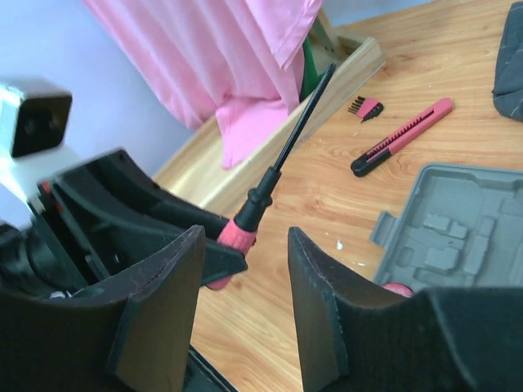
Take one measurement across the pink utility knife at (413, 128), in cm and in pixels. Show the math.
Real size ~ 15.9 cm
Endpoints: (353, 172), (451, 101)
Size in the image = sqrt((451 - 353)**2 + (172 - 101)**2) = 121 px
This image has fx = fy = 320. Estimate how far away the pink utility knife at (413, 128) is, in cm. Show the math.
Distance from the camera = focal length * real size / size in the image = 320 * 15.9 / 121 = 42.0 cm
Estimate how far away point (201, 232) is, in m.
0.144
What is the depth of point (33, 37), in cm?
59.4
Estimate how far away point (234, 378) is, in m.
0.418
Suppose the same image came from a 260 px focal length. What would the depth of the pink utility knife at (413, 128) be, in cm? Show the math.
Distance from the camera = focal length * real size / size in the image = 260 * 15.9 / 121 = 34.2 cm
